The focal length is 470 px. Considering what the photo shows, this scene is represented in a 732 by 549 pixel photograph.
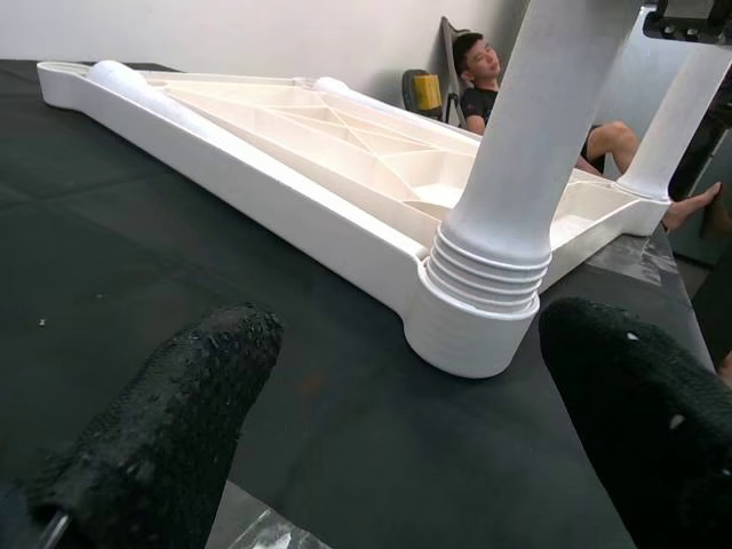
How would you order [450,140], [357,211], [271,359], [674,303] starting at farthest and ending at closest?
[450,140], [674,303], [357,211], [271,359]

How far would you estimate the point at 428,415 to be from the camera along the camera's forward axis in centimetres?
22.2

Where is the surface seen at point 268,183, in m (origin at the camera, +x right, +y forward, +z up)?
(-0.066, 0.310, 0.061)

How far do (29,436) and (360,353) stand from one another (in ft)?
0.47

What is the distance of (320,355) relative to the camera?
241 millimetres

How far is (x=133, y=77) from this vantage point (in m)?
0.45

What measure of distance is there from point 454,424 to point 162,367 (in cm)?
17.8

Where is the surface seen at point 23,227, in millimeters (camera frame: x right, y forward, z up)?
(-201, 272, 29)

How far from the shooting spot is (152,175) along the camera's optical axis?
0.37 m

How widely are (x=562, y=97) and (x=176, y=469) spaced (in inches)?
7.35

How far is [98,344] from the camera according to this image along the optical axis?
0.21 meters

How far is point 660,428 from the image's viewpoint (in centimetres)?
6.6

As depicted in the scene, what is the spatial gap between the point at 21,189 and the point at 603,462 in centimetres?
36.2

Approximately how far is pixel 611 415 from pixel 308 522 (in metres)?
0.12

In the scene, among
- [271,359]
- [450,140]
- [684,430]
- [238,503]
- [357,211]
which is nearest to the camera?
[684,430]

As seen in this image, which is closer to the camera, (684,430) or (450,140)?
(684,430)

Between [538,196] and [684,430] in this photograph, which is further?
[538,196]

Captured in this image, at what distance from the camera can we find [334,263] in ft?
0.96

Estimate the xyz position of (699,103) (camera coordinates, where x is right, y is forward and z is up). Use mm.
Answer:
(357, 498, 186)

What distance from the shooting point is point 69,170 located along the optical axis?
1.130 ft

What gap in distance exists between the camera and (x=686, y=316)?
1.222 ft

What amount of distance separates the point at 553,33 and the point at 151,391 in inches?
7.30

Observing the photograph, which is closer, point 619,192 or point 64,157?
point 64,157
